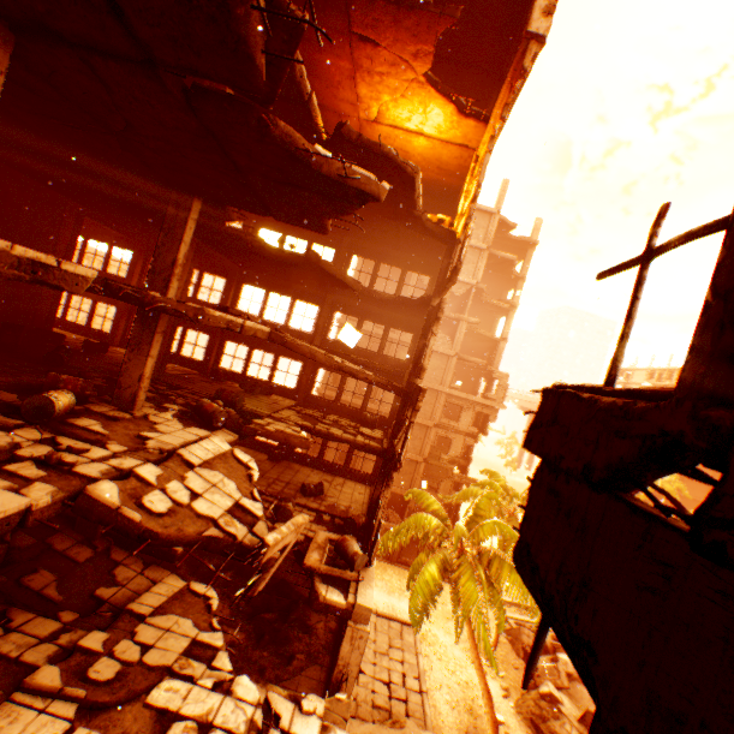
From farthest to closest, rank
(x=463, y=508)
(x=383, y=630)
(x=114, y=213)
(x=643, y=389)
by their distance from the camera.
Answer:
(x=463, y=508) > (x=383, y=630) > (x=114, y=213) > (x=643, y=389)

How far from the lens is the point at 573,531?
177cm

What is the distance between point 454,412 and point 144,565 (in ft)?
118

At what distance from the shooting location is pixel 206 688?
6463 millimetres

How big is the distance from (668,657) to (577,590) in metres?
0.50

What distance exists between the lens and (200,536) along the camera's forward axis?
6270 mm

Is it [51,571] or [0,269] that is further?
[51,571]

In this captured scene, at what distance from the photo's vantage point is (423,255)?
61.1ft

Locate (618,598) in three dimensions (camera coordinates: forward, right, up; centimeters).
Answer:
(139, 92, -84)

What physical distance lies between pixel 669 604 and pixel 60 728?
7826 mm

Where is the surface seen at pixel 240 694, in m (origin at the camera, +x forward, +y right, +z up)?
(6.54, -2.14, -5.56)

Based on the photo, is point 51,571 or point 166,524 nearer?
point 166,524

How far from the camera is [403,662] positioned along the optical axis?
21152mm

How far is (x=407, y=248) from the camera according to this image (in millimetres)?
18250

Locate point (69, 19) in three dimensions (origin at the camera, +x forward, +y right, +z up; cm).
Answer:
(443, -340, 397)

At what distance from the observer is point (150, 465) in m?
7.02

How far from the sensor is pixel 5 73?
501 centimetres

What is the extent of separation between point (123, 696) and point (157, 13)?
9093mm

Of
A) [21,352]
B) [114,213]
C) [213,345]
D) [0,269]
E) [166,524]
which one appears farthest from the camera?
[213,345]

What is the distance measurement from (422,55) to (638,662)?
1373cm

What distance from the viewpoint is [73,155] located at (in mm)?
9420

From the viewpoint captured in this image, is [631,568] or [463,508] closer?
[631,568]

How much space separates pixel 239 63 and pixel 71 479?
20.2ft
